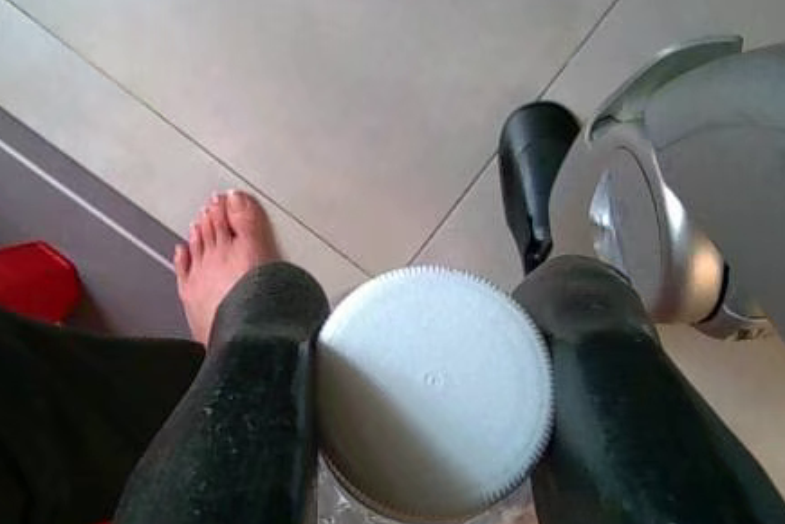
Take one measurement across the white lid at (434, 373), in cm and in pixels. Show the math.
Physical size ≈ 2.7 cm
Edge pixels: (434, 268), (434, 521)
Apparent size = 521 - 268 = 253 px
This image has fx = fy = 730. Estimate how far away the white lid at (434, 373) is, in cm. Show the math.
Depth = focal length × physical size / apparent size = 730 × 2.7 / 253 = 7.8 cm
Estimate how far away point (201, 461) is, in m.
0.06
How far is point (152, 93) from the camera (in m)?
0.66
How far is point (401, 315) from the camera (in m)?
0.08
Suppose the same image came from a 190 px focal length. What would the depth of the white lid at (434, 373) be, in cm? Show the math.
Depth = focal length × physical size / apparent size = 190 × 2.7 / 253 = 2.0 cm
